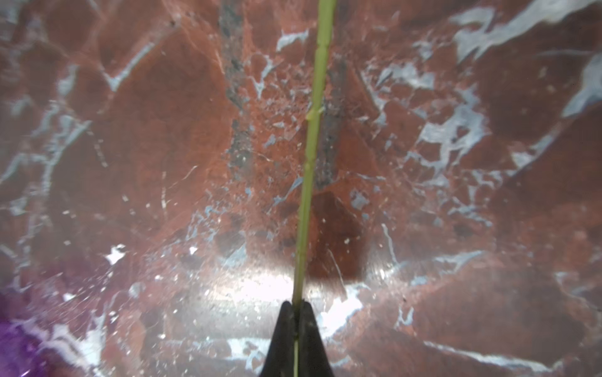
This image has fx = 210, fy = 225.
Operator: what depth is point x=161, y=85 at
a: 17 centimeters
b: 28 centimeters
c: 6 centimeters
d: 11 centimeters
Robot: d
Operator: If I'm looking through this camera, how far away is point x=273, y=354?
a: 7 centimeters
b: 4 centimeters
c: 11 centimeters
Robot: a
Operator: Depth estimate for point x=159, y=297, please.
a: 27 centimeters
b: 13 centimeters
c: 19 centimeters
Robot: b
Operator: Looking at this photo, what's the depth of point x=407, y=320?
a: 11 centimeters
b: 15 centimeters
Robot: a
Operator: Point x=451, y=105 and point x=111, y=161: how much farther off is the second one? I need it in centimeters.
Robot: 3 centimeters
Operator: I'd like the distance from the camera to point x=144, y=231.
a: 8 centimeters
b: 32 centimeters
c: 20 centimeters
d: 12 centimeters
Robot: d
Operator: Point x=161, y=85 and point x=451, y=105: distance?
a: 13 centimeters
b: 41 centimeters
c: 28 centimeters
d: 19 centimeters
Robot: a
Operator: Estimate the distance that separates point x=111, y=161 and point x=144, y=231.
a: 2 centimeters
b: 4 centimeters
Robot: b
